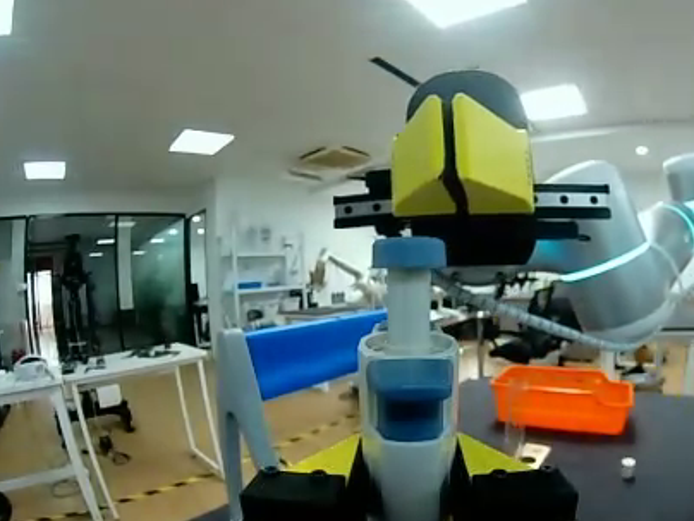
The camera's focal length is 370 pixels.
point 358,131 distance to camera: 374.8 cm
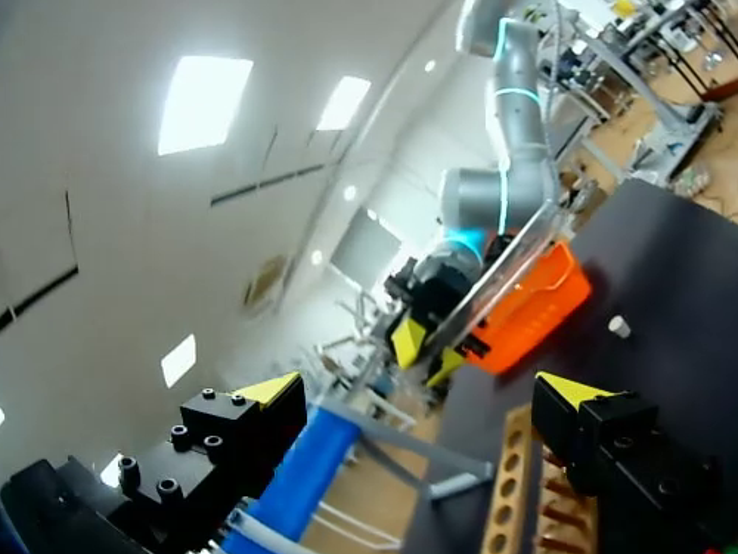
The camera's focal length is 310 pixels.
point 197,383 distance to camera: 419.7 cm
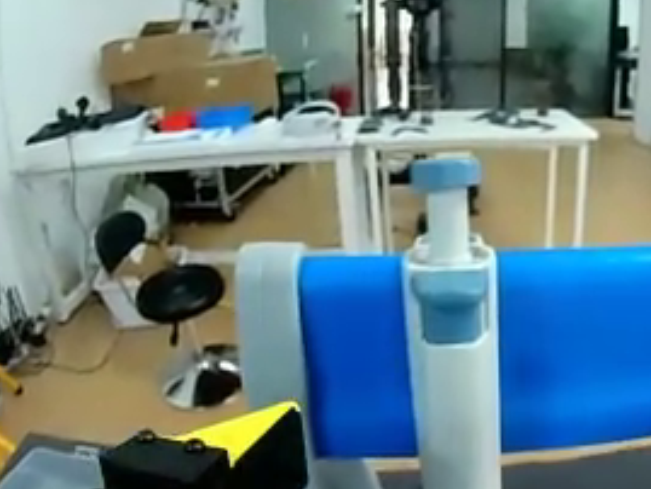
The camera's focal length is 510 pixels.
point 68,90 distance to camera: 262.7 cm
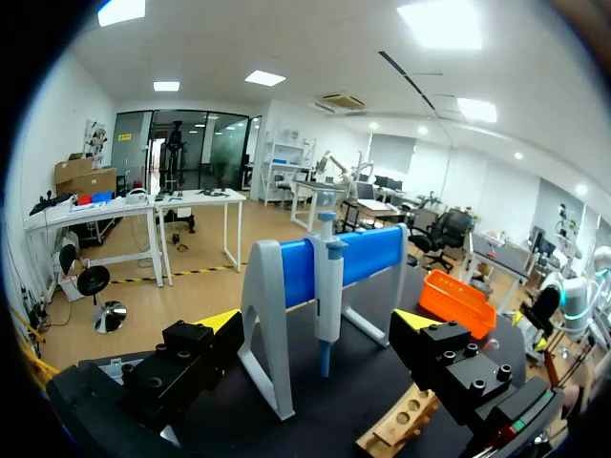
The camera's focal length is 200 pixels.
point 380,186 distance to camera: 576.2 cm
